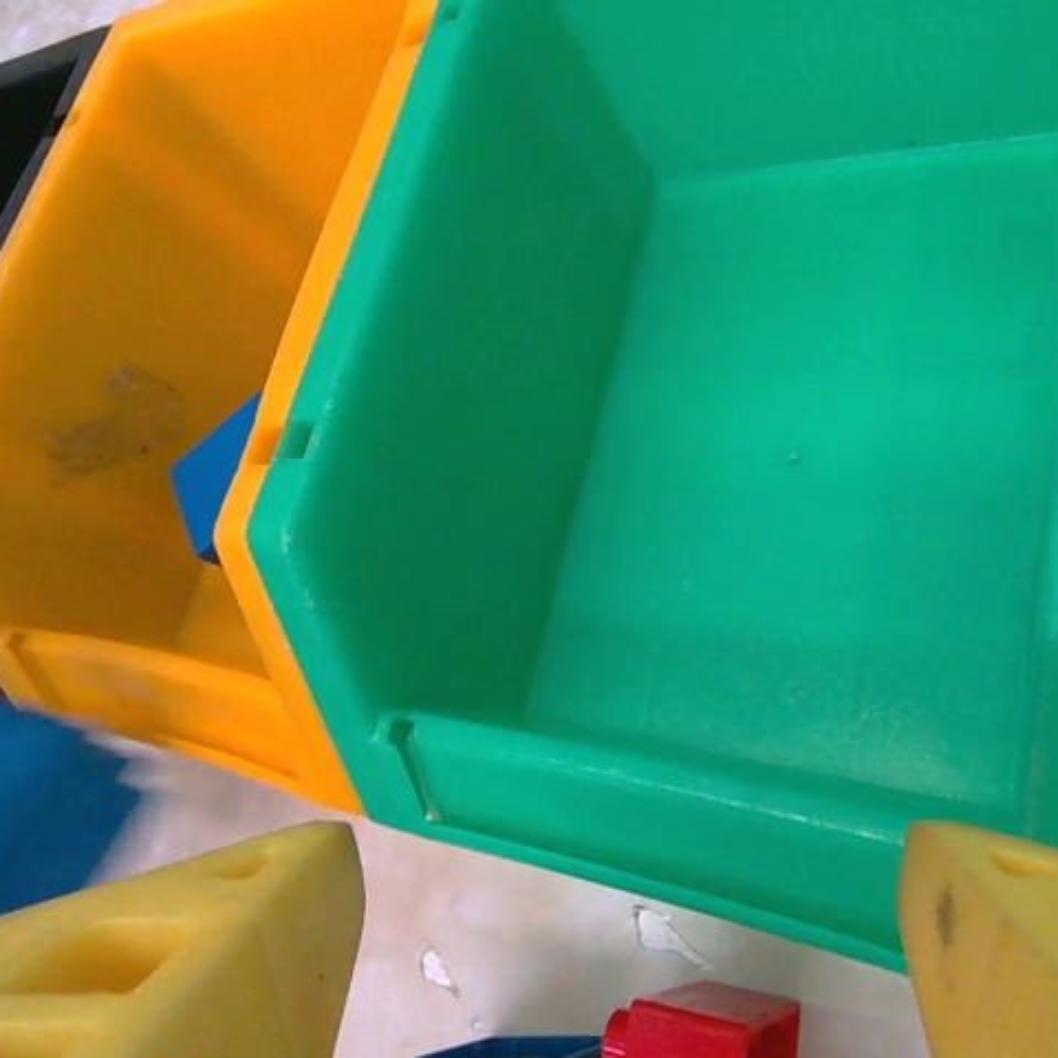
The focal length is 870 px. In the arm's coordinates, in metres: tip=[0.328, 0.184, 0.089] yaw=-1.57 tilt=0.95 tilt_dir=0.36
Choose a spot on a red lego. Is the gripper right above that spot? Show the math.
Red lego: at (706, 1019)
Where the gripper would land: (750, 879)
Offset right in the image ≈ -0.011 m
Offset up in the image ≈ -0.019 m
Image right, in the arm's axes = (cos(yaw), sin(yaw)) = (cos(-1.57), sin(-1.57)) = (0.001, -1.000)
Image up, in the arm's axes = (-sin(yaw), cos(yaw)) = (1.000, 0.001)
Move = offset right × image right + offset up × image up = -0.011 × (0.001, -1.000) + (-0.019) × (1.000, 0.001) = (-0.019, 0.011) m
New position = tip + move = (0.328, 0.184) + (-0.019, 0.011) = (0.309, 0.195) m
Length of the move = √((-0.019)² + 0.011²) = 0.022 m
Lined up (within 0.02 m)? 0.022 ≥ 0.02, so no
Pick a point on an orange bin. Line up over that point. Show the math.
Orange bin: at (177, 243)
Where the gripper would land: (750, 879)
Offset right in the image ≈ -0.149 m
Offset up in the image ≈ 0.166 m
Image right, in the arm's axes = (cos(yaw), sin(yaw)) = (cos(-1.57), sin(-1.57)) = (0.001, -1.000)
Image up, in the arm's axes = (-sin(yaw), cos(yaw)) = (1.000, 0.001)
Move = offset right × image right + offset up × image up = -0.149 × (0.001, -1.000) + 0.166 × (1.000, 0.001) = (0.166, 0.149) m
New position = tip + move = (0.328, 0.184) + (0.166, 0.149) = (0.494, 0.333) m
Length of the move = √(0.166² + 0.149²) = 0.223 m
Lined up before the move (within 0.02 m)? 0.223 ≥ 0.02, so no
